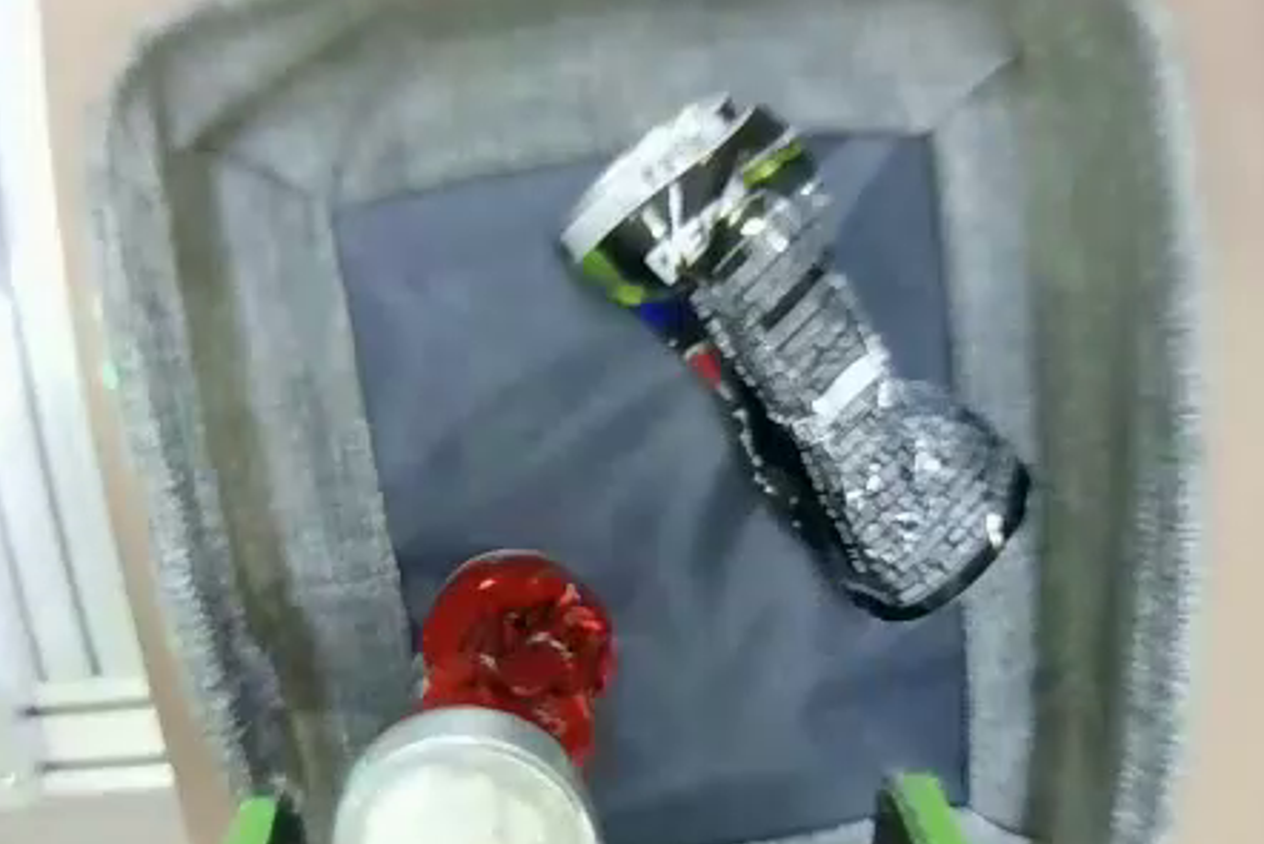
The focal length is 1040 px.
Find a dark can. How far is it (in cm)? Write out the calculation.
Position in the image: (802, 359)
Opposite edges: (638, 143), (989, 562)
Size in pixels = √((989 − 638)² + (562 − 143)²) = 547 px
Physical size ≈ 13.5 cm
Depth = focal length × physical size / size in pixels = 1040 × 13.5 / 547 = 25.7 cm
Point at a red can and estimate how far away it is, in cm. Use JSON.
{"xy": [501, 759], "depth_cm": 16.9}
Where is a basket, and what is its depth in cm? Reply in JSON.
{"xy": [1093, 399], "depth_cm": 23.9}
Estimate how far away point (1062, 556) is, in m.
0.27
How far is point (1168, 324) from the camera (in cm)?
19.5
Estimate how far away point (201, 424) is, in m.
0.21
